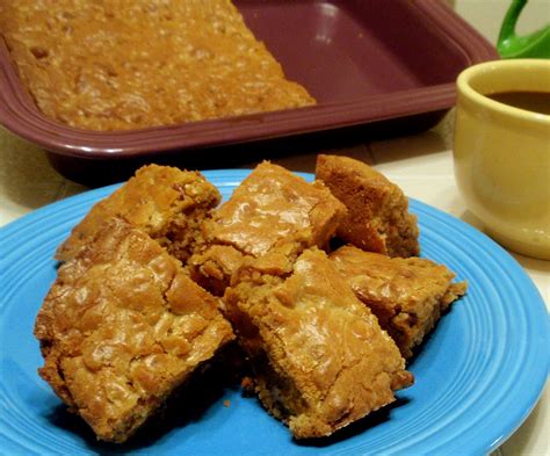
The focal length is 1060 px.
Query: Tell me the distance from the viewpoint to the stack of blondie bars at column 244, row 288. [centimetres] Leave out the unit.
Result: 45.5
